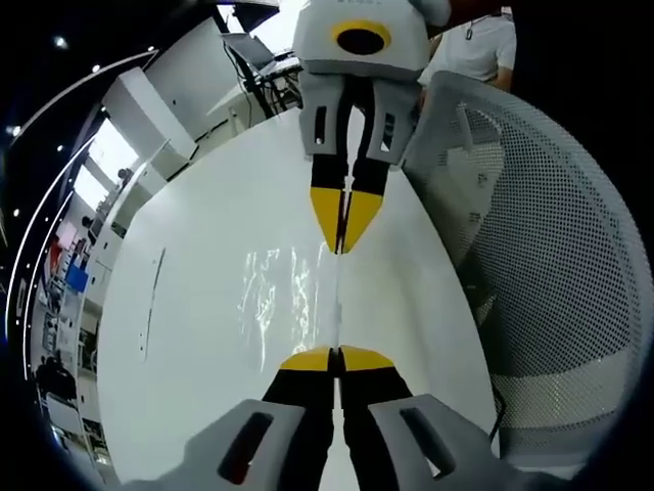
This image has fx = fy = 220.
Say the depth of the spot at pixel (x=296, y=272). Looks like 0.279 meters.
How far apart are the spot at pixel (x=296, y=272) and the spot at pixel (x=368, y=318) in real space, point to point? Estimated: 0.112 meters.
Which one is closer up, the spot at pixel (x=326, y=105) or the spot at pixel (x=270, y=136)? Should be the spot at pixel (x=326, y=105).
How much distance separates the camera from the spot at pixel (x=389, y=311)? Depth: 0.216 meters.
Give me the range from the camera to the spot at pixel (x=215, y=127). It's 3.684 meters away.
